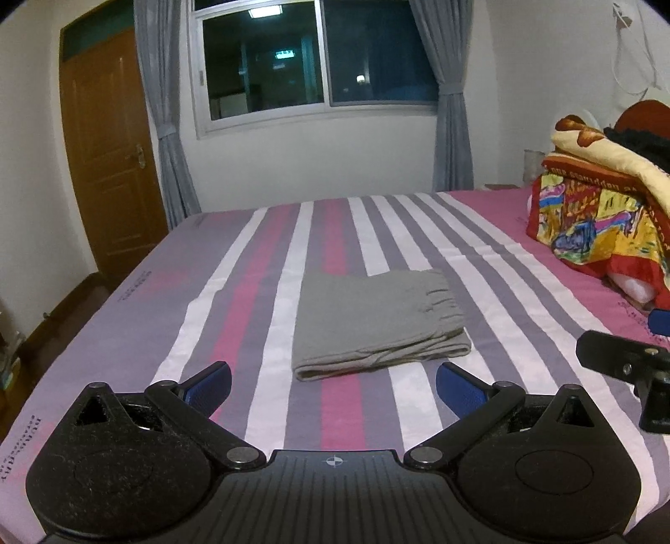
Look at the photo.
Can you tell me whether the spot at pixel 253,224 or the spot at pixel 316,370 is closer to the camera? Tell me briefly.
=> Looks like the spot at pixel 316,370.
Let me check the distance from the bed at 260,293 to the spot at pixel 296,26. Report lengths in m. Answer in a sentence.
=> That's roughly 1.92 m.
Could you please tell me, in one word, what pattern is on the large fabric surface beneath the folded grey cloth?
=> Striped
Tell me the distance from the viewpoint to the door at 109,159. Report lengths in m. Answer in a sentence.
=> That's 1.67 m.
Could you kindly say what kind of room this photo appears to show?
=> A bedroom
Next: the spot at 373,318 or the bed at 260,293, which is closer to the camera? Tell me briefly.
=> The spot at 373,318, I think.
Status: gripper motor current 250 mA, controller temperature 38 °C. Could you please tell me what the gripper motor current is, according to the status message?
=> The gripper motor current is 250 mA.
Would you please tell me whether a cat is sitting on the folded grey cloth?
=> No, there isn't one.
